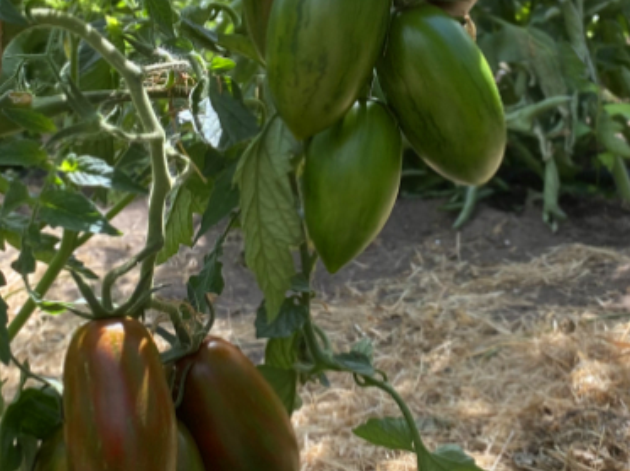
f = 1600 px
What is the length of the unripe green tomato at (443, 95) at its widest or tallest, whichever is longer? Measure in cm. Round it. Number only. 6
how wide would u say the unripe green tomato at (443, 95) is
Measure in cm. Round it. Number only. 4
